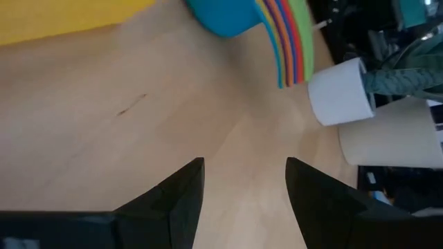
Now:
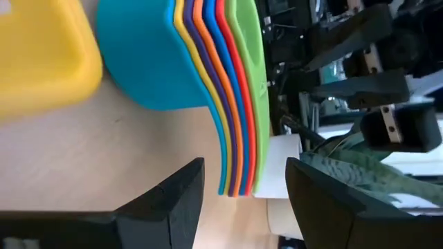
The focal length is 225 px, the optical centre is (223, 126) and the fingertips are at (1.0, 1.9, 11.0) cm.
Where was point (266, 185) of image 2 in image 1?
[331, 114]
